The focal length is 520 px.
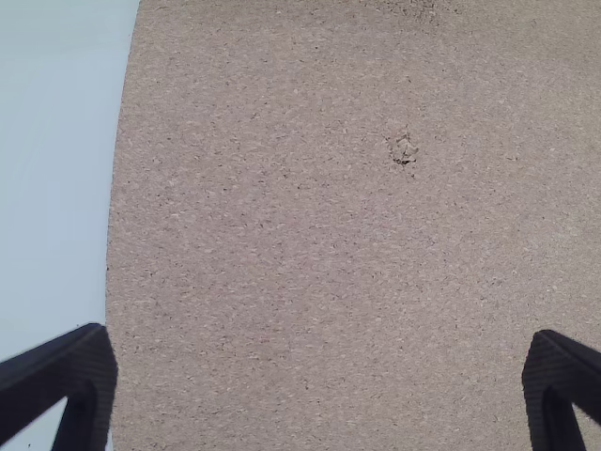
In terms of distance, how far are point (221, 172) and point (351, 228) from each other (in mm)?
57

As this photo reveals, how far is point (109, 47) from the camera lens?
201 millimetres

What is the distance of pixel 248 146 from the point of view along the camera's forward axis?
204 millimetres

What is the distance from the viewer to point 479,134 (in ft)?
0.71

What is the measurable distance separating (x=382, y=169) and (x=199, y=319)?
9.5 cm

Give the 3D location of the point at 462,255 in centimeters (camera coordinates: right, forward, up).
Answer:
(5.8, 21.2, -0.9)

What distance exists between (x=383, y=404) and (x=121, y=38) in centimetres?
19.8

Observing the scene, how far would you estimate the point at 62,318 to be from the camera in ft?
0.64

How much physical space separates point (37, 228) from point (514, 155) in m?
0.21

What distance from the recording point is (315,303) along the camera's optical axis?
0.671 feet

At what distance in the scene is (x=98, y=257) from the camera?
0.20m

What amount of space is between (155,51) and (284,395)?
0.16 meters

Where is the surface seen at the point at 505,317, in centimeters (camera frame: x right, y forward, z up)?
(8.0, 21.4, -3.6)

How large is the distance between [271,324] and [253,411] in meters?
0.04

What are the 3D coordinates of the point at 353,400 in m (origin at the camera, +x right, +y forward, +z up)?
(0.012, 0.205, -0.068)

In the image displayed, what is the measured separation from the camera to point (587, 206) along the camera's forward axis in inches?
8.67

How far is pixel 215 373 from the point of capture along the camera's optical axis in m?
0.20

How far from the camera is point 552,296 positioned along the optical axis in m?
0.22
